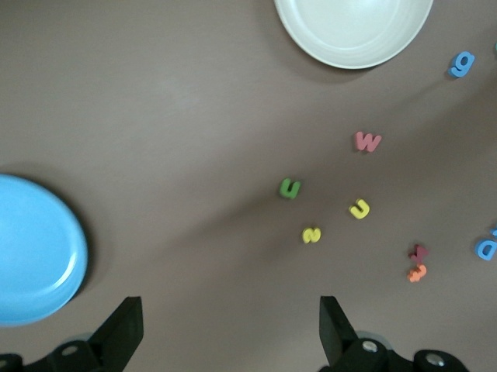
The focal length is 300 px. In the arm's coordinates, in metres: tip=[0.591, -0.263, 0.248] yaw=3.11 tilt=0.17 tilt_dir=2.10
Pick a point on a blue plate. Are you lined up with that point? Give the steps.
Blue plate: pixel (43, 252)
Where the gripper would land: (226, 193)
Offset right in the picture ~ -0.240 m
Offset up in the picture ~ -0.067 m
Picture right, in the arm's axes = (cos(yaw), sin(yaw)) = (cos(3.11), sin(3.11)) = (-1.000, 0.032)
Picture up, in the arm's axes = (-sin(yaw), cos(yaw)) = (-0.032, -1.000)
Move = offset right * picture right + offset up * picture up = -0.240 * (-1.000, 0.032) + (-0.067) * (-0.032, -1.000) = (0.242, 0.059) m
Target = tip + move = (0.591, -0.263) + (0.242, 0.059) = (0.833, -0.204) m
Distance to move = sqrt(0.242**2 + 0.059**2) = 0.249 m
Lined up (within 0.02 m)? 0.249 >= 0.02, so no
